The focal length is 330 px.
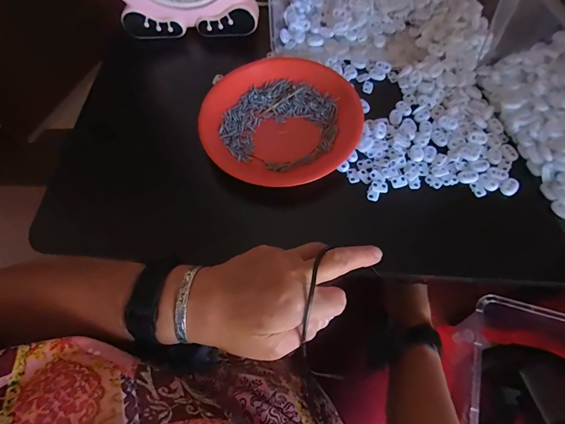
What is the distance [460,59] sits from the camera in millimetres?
435

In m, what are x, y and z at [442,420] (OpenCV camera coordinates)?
(0.151, 0.198, 0.313)

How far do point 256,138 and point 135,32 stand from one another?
0.272m

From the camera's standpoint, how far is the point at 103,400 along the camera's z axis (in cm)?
20.0

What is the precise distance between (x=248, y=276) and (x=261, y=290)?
0.79 inches

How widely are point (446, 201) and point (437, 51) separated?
0.216 meters

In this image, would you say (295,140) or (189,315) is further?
(295,140)

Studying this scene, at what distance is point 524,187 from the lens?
14.46 inches

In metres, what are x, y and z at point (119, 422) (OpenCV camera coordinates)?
(-0.095, 0.124, 0.193)

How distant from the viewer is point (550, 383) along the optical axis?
1.617 ft

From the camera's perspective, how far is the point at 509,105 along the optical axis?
15.63 inches

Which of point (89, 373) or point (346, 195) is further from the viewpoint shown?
point (346, 195)

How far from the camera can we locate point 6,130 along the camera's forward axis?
121.7cm

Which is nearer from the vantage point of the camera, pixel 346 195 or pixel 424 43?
pixel 346 195

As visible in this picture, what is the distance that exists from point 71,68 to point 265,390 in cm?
125.1

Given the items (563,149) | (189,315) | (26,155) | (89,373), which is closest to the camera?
(89,373)

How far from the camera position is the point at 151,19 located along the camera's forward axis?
48.0 centimetres

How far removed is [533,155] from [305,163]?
25.9cm

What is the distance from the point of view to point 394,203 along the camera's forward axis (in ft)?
1.231

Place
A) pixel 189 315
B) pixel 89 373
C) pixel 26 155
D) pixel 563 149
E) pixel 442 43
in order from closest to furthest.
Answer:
pixel 89 373 → pixel 189 315 → pixel 563 149 → pixel 442 43 → pixel 26 155

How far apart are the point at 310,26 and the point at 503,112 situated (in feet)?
0.946

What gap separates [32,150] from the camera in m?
1.209

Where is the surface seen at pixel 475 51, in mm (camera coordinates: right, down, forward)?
(255, -212, 436)
